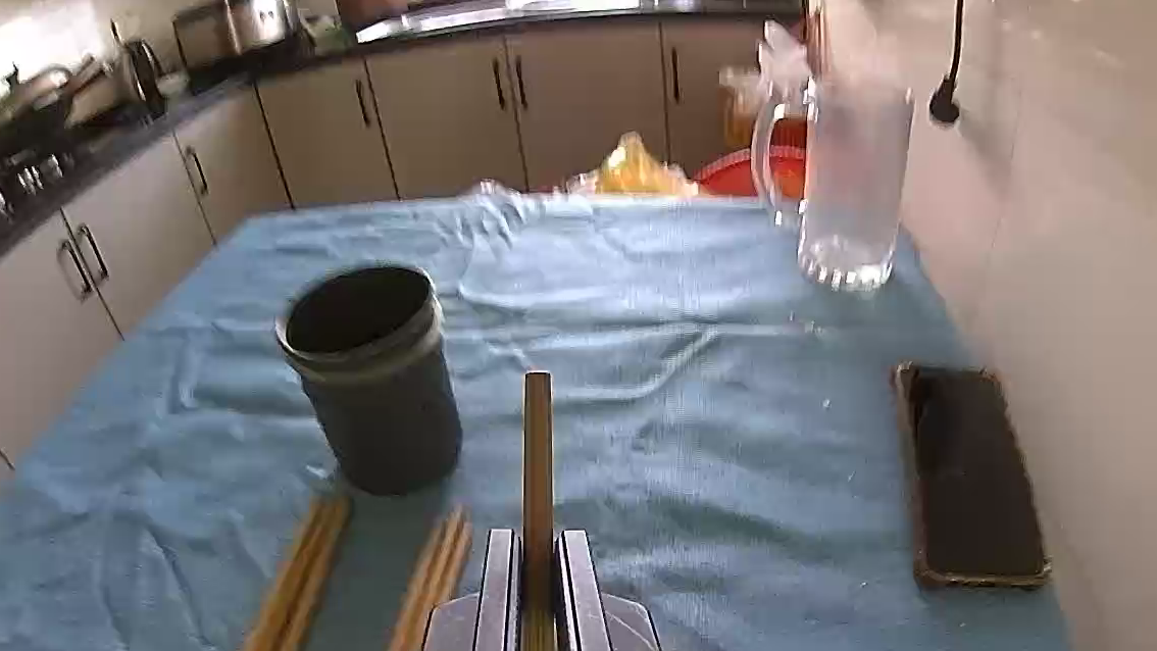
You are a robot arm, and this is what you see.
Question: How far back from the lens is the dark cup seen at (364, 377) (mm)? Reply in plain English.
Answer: From the lens, the dark cup seen at (364, 377) is about 280 millimeters away.

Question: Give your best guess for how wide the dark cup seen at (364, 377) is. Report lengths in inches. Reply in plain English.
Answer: The breadth of the dark cup seen at (364, 377) is about 2.8 inches.

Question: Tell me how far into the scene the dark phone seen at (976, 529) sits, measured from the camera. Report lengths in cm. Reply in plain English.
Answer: From where the picture was taken, the dark phone seen at (976, 529) is about 25.0 centimeters away.

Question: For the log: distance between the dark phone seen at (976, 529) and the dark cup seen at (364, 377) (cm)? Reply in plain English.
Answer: The straight-line distance between the dark phone seen at (976, 529) and the dark cup seen at (364, 377) is 31.2 centimeters.

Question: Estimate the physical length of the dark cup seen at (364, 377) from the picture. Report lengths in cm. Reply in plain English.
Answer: The estimate for the length of the dark cup seen at (364, 377) is 12.3 centimeters.

